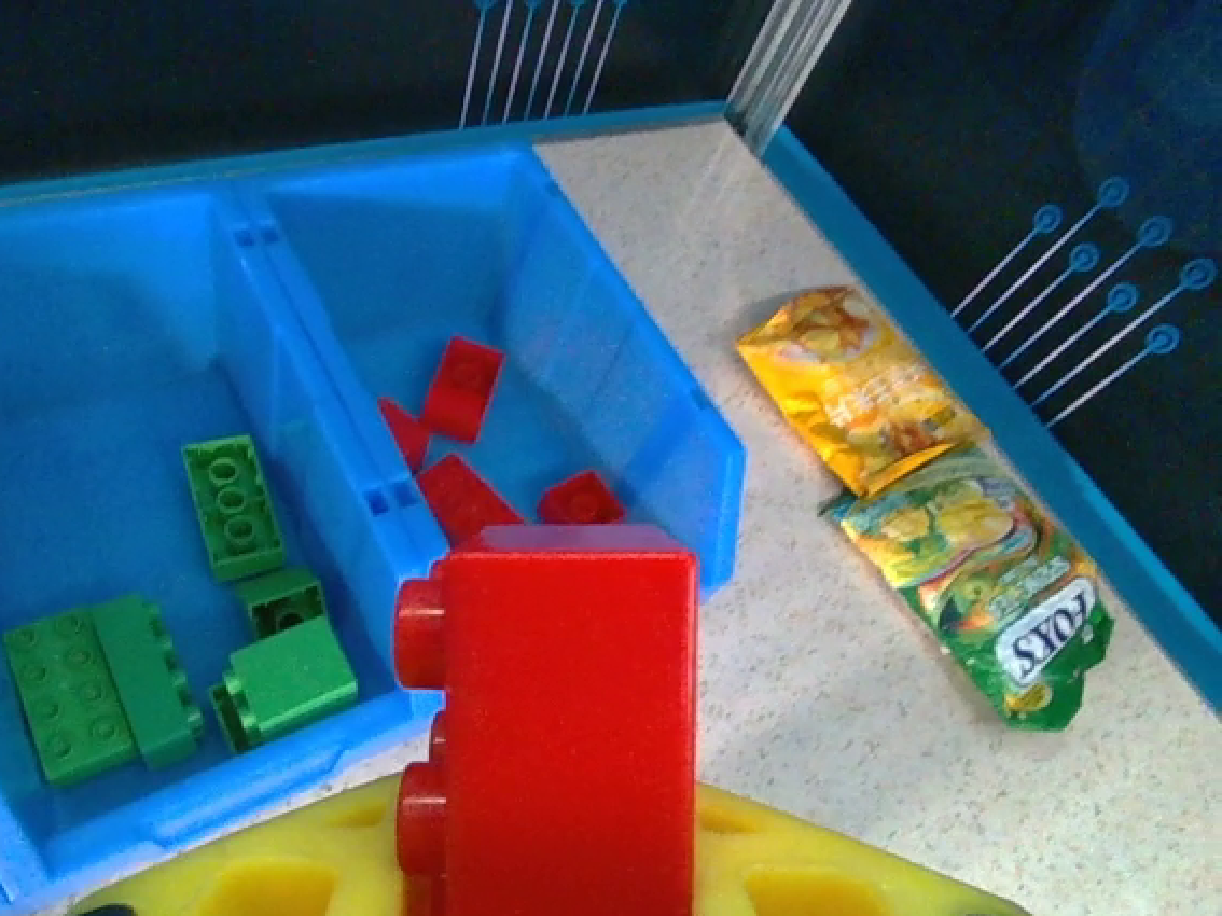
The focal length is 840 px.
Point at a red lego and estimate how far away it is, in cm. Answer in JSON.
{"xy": [548, 802], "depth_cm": 6.6}
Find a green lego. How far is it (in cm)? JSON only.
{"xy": [233, 505], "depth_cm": 39.0}
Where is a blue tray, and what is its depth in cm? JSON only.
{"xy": [42, 343], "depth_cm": 36.2}
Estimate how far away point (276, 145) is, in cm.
55.5
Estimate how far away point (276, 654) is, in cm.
31.7
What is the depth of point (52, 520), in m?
0.374
